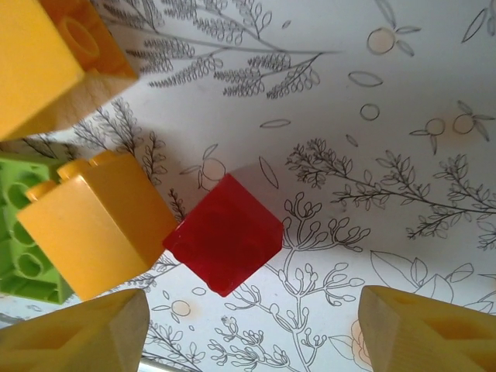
In the wrist camera image, does the red brick @ column 225, row 244 need to be moved right or left to be at the yellow brick @ column 97, row 232?
A. left
B. right
Answer: A. left
Will the fingertips go beyond the red brick @ column 225, row 244 if the gripper is pushed forward 4 cm?
A. No
B. Yes
Answer: B. Yes
What's the vertical direction in the image for the gripper to approach the yellow brick @ column 97, row 232?
A. down
B. up
Answer: B. up
